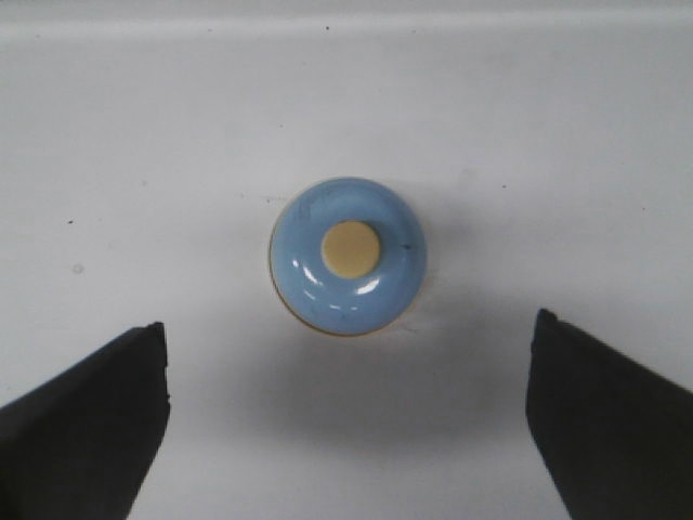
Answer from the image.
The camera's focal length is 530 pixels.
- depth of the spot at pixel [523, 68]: 9.3 inches
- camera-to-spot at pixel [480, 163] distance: 9.1 inches
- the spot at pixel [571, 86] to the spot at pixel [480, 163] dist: 2.1 inches
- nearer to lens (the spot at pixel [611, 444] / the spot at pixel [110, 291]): the spot at pixel [611, 444]
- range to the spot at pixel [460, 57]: 9.3 inches
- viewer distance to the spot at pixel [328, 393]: 8.6 inches
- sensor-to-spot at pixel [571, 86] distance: 9.2 inches
